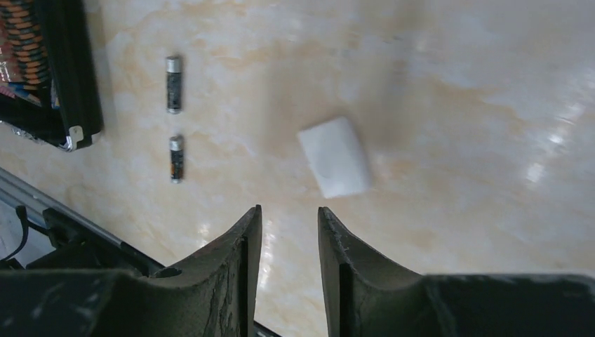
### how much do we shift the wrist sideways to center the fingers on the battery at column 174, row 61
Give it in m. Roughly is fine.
0.09 m to the left

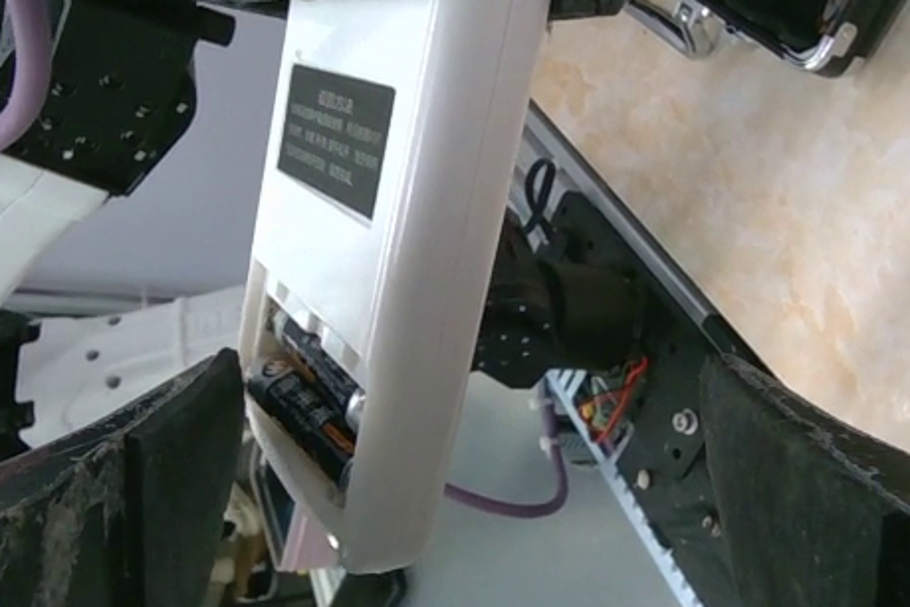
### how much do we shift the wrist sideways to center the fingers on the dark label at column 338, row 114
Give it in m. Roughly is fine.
0.02 m to the left

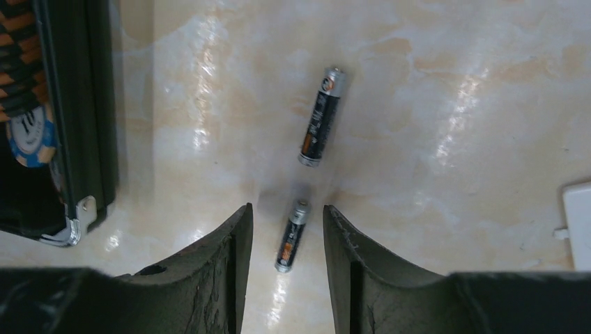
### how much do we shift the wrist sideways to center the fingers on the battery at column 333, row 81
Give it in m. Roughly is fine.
0.02 m to the right

